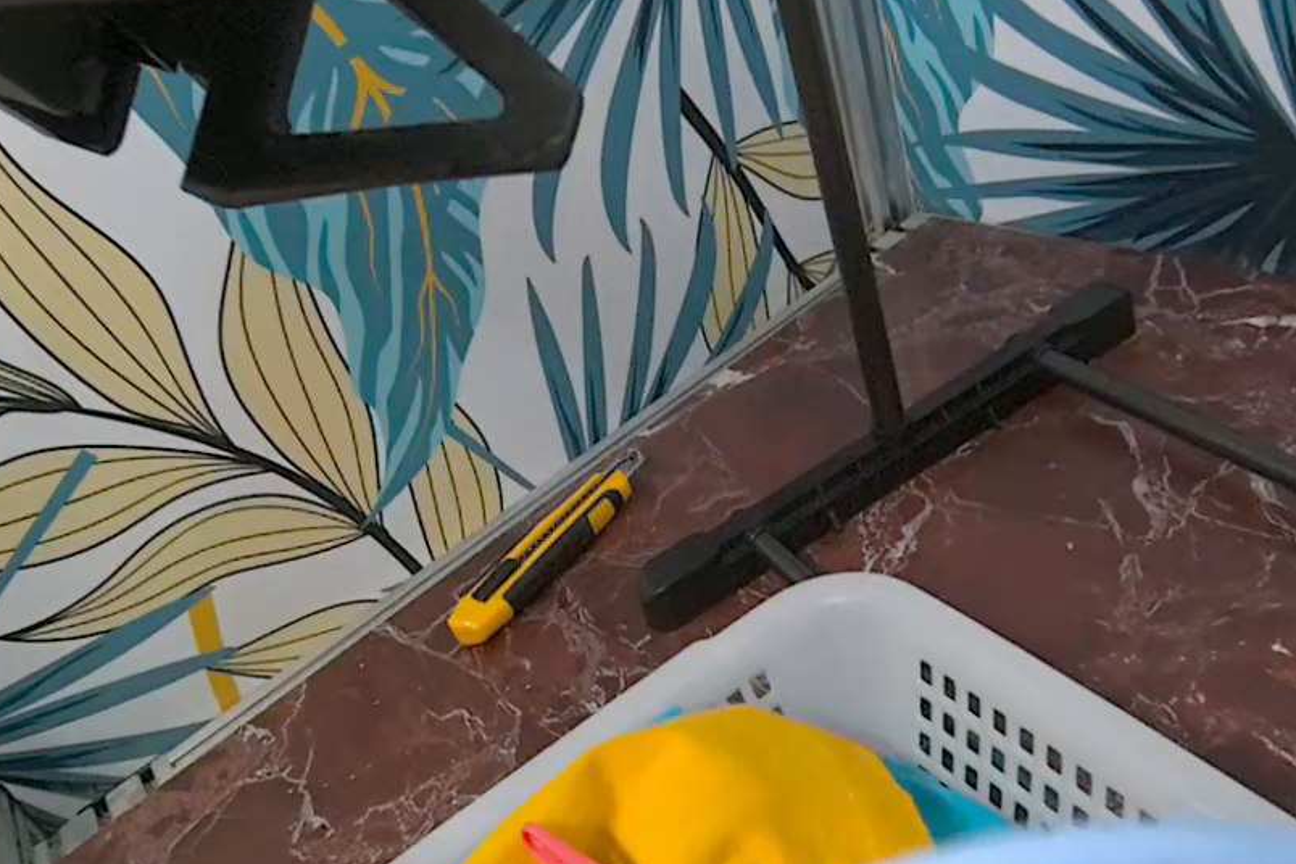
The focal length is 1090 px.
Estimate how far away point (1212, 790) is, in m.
0.275
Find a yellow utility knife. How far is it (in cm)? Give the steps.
Location: (529, 569)
Edge pixels: (456, 639), (639, 463)
Apparent size = sqrt((639 - 456)^2 + (639 - 463)^2) = 254 px
True size ≈ 14.9 cm
Distance from the camera = focal length * true size / apparent size = 1090 * 14.9 / 254 = 63.9 cm
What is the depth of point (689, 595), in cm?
54.7
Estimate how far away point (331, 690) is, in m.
0.618
